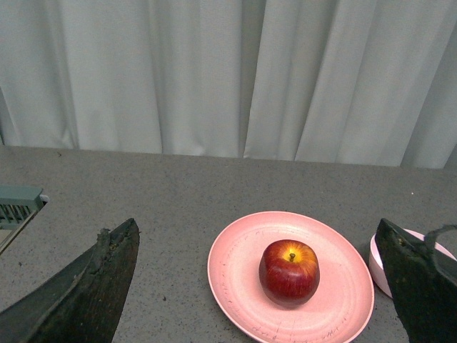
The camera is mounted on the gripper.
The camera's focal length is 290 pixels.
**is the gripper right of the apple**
no

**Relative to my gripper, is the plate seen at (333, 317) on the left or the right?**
right

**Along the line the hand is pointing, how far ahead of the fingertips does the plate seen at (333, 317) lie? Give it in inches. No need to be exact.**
6

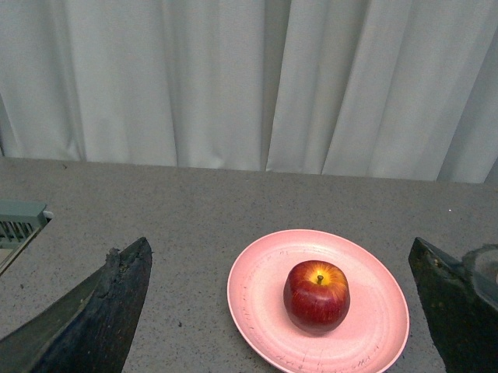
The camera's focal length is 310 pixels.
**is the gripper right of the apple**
no

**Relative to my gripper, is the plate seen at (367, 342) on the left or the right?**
right

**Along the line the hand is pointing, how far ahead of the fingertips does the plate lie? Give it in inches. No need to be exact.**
6

